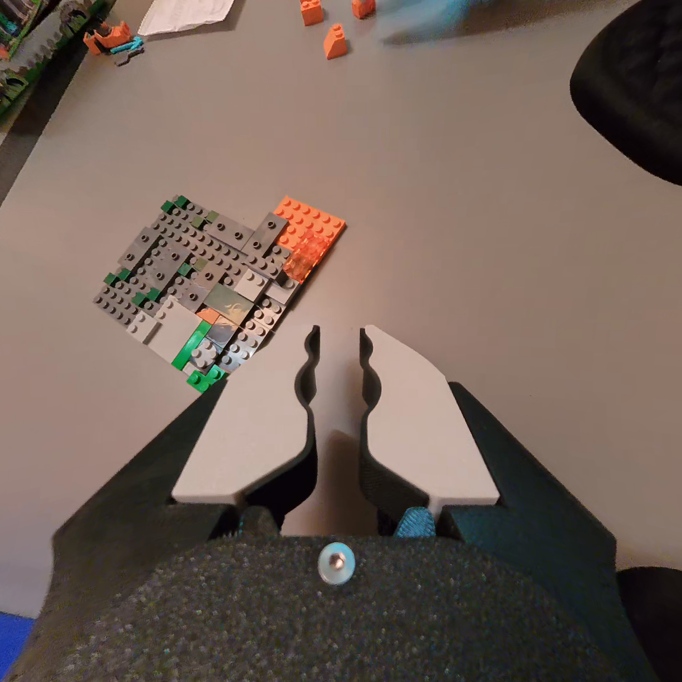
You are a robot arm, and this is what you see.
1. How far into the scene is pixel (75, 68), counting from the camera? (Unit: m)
0.321 meters
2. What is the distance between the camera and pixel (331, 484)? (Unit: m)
0.149 meters
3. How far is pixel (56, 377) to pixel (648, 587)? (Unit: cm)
32.0 centimeters
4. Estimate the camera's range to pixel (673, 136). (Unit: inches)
6.0 inches
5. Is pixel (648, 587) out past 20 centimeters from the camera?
No
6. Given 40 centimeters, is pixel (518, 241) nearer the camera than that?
Yes
